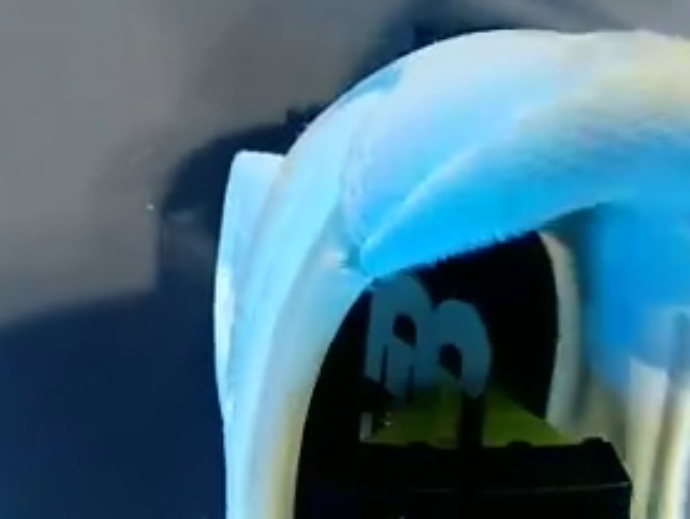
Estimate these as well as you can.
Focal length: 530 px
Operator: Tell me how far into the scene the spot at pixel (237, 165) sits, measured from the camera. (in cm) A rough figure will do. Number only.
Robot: 14
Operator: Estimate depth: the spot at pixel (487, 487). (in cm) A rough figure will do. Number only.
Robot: 8
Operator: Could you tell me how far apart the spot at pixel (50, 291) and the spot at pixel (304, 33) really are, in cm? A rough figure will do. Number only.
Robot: 10
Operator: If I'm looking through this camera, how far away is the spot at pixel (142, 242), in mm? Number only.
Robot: 138
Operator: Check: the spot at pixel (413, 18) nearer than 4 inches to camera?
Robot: No
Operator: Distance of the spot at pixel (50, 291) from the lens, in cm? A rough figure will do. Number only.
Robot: 13
